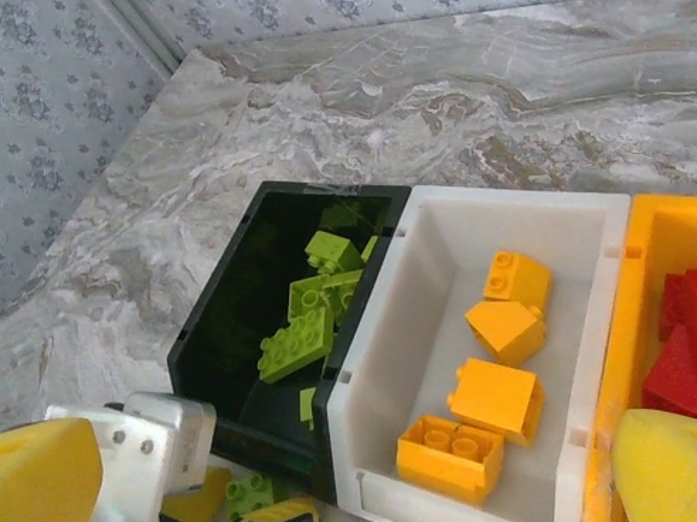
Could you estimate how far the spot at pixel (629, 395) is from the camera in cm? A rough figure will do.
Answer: approx. 23cm
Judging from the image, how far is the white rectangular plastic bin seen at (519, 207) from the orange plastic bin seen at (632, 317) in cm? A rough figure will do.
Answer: approx. 9cm
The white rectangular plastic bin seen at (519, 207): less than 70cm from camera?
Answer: yes
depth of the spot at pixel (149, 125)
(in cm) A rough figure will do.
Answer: approx. 69cm
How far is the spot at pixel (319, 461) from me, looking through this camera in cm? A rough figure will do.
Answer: approx. 30cm
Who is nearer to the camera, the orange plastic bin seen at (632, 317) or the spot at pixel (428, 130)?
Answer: the orange plastic bin seen at (632, 317)
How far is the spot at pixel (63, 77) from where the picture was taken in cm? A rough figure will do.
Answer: approx. 67cm
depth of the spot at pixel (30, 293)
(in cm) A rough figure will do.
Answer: approx. 59cm
